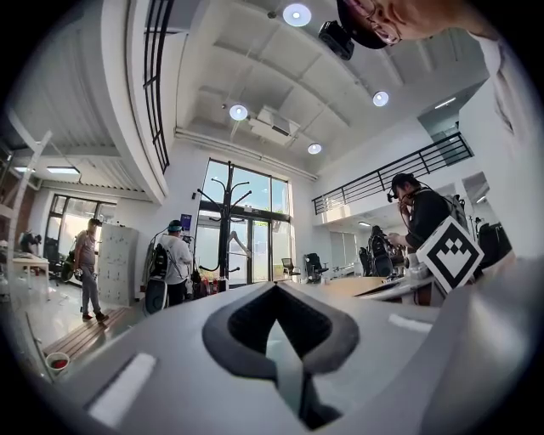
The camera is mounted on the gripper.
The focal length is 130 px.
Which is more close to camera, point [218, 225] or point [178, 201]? Point [178, 201]
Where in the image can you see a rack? [224, 228]
